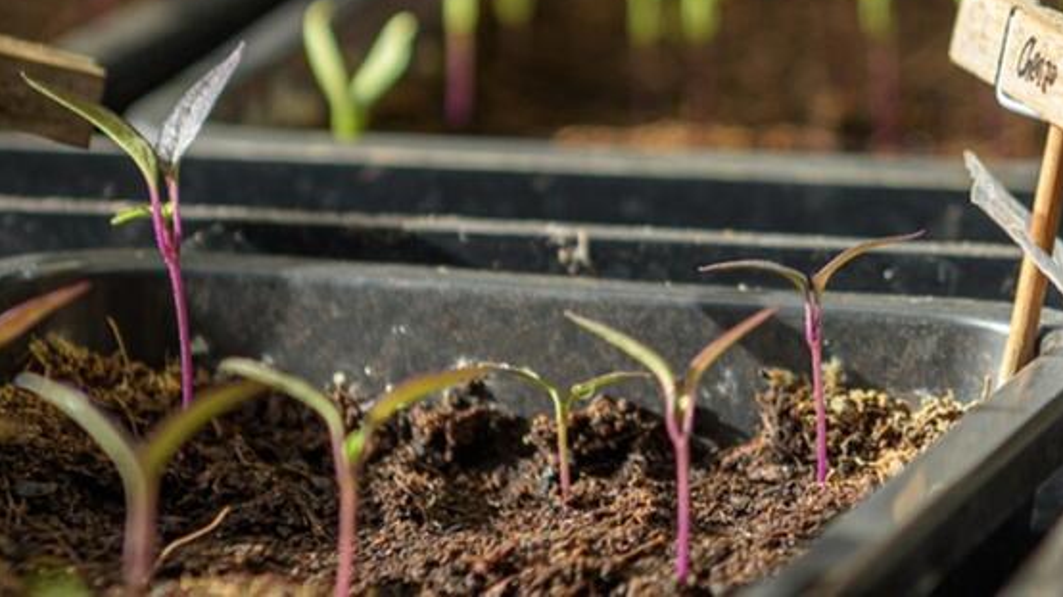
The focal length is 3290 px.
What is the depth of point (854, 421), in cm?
39.0
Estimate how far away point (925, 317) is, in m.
0.39
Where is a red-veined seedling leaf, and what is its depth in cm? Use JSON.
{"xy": [403, 402], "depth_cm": 35.3}
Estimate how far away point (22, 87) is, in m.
0.40
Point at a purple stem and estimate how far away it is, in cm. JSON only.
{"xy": [173, 279], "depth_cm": 39.4}
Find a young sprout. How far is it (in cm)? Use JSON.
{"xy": [160, 173], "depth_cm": 39.6}
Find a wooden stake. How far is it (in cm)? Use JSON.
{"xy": [1056, 160], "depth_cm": 37.8}
